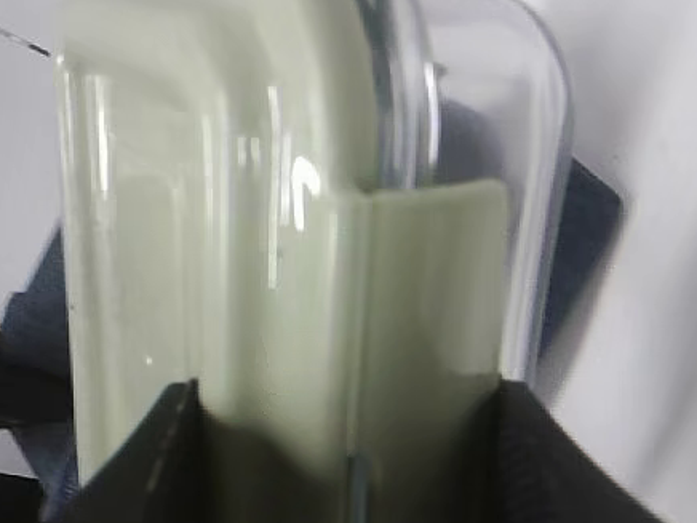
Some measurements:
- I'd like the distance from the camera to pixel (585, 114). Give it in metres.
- 0.403 metres.
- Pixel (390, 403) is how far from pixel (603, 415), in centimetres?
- 26.4 centimetres.
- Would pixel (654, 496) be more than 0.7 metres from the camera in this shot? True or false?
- False.
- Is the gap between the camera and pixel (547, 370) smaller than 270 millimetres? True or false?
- False.
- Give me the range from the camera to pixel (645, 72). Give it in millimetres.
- 382 millimetres.
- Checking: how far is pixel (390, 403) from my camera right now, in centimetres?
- 10.0 centimetres.
